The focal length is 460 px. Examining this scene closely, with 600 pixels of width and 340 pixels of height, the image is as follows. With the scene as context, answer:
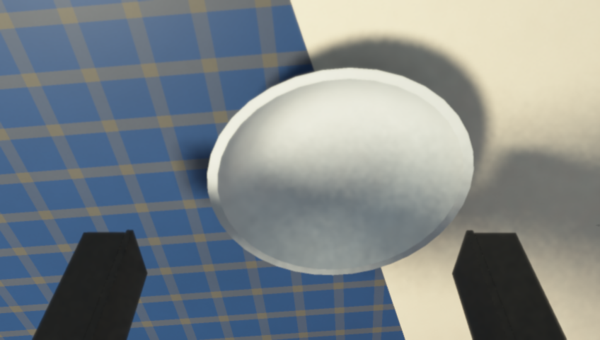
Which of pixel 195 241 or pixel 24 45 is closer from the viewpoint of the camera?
pixel 24 45

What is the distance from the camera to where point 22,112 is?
14.9cm

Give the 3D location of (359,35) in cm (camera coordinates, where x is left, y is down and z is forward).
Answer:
(-1.7, -3.9, 13.5)

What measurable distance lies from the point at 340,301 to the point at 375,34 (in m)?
0.128

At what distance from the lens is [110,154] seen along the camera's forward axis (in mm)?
160

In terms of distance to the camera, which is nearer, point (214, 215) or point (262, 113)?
point (262, 113)

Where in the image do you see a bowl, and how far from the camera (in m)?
(340, 171), 0.161 m

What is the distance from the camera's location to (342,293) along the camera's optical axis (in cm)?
21.1

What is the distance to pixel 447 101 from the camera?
0.150 metres

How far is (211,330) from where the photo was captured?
0.741ft

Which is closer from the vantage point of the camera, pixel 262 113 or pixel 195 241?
pixel 262 113

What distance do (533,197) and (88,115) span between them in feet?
0.532

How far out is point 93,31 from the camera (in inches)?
5.25

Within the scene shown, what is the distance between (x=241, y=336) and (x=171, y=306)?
4.0 centimetres

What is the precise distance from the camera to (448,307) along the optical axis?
0.219m

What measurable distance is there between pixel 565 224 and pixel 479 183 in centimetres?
4.6

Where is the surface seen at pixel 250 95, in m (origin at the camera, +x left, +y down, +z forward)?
(0.016, -0.024, 0.148)

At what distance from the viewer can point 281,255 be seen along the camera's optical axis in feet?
0.537
